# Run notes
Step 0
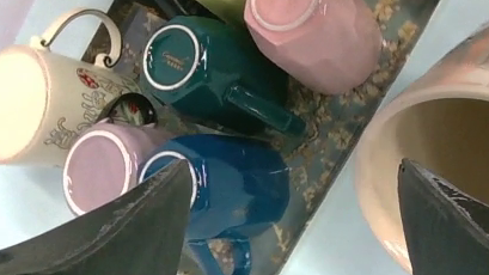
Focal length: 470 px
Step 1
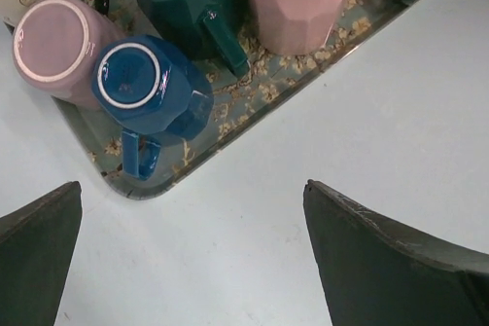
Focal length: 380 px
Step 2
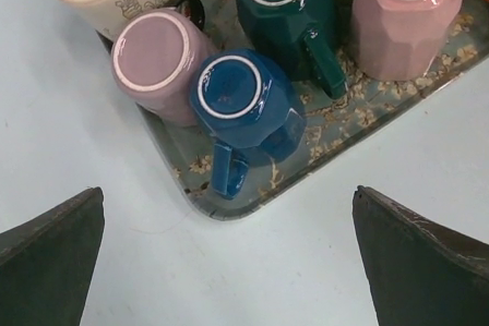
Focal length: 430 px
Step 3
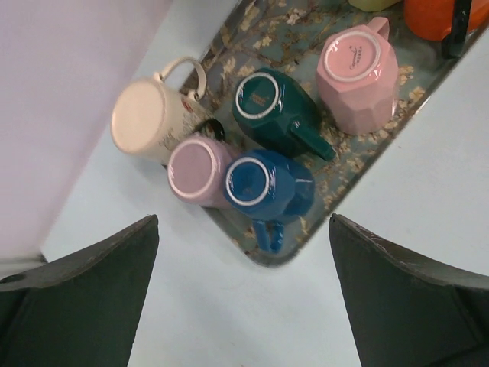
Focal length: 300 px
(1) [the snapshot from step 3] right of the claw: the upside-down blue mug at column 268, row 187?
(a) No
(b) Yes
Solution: b
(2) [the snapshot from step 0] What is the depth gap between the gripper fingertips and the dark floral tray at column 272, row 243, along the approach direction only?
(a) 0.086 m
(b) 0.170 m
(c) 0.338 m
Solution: a
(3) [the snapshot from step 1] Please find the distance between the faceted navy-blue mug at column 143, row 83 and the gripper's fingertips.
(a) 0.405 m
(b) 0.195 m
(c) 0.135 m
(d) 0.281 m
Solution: c
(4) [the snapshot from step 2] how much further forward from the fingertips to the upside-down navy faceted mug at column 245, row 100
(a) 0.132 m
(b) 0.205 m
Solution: a
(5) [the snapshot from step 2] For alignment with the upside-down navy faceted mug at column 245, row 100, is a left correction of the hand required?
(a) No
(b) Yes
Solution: a
